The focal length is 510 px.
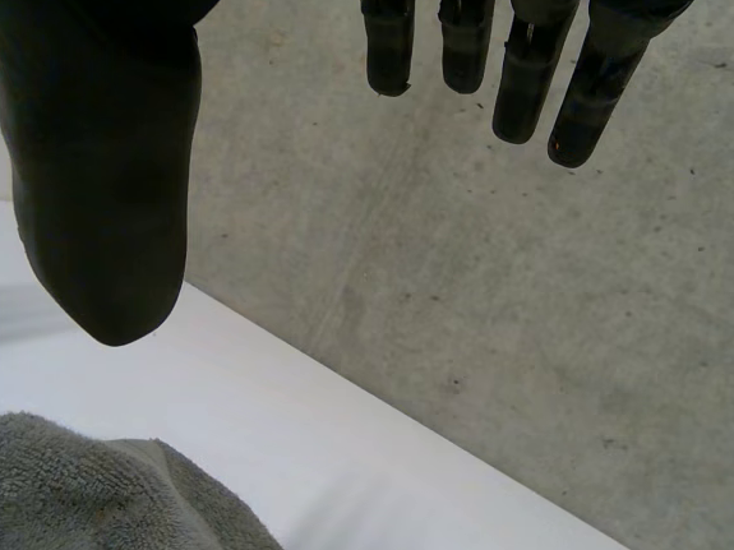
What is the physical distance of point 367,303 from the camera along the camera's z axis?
2.396ft

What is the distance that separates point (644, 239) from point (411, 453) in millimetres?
386

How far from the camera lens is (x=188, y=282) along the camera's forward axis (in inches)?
32.60

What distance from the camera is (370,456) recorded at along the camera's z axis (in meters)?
0.581

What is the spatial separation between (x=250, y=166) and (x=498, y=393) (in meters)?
0.497

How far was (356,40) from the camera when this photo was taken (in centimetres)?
71.1

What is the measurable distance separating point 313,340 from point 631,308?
43.5cm

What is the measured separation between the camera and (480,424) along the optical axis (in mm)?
686

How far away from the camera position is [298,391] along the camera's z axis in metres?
0.652

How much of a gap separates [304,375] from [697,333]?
49.7cm

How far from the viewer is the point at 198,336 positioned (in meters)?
0.679

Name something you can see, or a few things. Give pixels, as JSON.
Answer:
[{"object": "towel", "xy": [78, 500]}]

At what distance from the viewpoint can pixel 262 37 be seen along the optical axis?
0.762 m

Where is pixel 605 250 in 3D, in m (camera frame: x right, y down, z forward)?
(0.296, -0.030, 0.621)

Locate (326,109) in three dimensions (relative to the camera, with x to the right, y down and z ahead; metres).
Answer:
(-0.060, -0.244, 0.734)
